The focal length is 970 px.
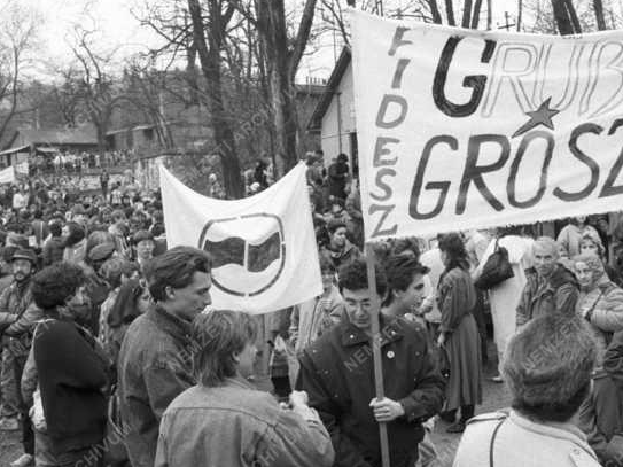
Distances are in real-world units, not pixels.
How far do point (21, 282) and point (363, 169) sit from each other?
5.77 m

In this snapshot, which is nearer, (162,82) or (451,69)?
(451,69)

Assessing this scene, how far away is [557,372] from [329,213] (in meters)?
14.0

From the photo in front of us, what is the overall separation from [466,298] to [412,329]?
4.21 m

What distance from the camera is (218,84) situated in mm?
17088

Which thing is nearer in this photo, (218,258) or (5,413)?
(218,258)

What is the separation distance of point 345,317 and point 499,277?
513 centimetres

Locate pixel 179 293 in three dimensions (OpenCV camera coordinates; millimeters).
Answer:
(-621, 284, 4652)

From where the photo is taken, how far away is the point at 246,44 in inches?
711

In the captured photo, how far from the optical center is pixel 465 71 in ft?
14.5

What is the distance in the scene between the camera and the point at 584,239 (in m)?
8.81

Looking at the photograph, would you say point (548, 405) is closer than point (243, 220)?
Yes

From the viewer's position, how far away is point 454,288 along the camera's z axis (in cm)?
884

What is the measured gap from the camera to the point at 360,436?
4.60 metres

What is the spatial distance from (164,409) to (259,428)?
3.82 ft

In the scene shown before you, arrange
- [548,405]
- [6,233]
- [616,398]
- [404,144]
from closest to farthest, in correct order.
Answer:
[548,405] < [404,144] < [616,398] < [6,233]

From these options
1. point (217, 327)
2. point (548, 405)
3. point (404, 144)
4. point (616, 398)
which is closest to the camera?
point (548, 405)

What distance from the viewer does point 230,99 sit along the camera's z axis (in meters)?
17.0

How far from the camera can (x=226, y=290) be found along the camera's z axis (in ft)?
21.1

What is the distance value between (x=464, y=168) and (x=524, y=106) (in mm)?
402

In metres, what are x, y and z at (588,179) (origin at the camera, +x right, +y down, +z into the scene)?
(1.24, -0.24, 4.29)

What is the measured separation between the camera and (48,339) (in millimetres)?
5704

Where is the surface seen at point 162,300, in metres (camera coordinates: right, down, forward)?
(-0.71, 0.32, 4.68)
